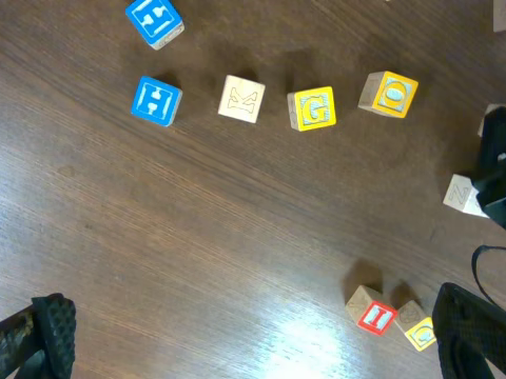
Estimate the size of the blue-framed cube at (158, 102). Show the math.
True size ≈ 3.2 cm
Edges: (136, 94), (176, 109)
Apparent size = √((176 − 136)² + (109 − 94)²) = 43 px
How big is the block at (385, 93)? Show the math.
True size ≈ 4.0 cm
Edges: (364, 86), (411, 102)
Apparent size = √((411 − 364)² + (102 − 86)²) = 50 px
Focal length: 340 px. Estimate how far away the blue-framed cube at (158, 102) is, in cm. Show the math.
Depth = focal length × true size ÷ apparent size = 340 × 3.2 ÷ 43 = 25.3 cm
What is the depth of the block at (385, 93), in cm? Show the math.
Depth = focal length × true size ÷ apparent size = 340 × 4.0 ÷ 50 = 27.2 cm
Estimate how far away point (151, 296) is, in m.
0.33
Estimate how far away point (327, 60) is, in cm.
29.2
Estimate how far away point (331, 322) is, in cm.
35.8
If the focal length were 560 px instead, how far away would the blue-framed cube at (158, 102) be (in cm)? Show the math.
Depth = focal length × true size ÷ apparent size = 560 × 3.2 ÷ 43 = 41.7 cm
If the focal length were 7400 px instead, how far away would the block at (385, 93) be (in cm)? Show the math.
Depth = focal length × true size ÷ apparent size = 7400 × 4.0 ÷ 50 = 592.0 cm
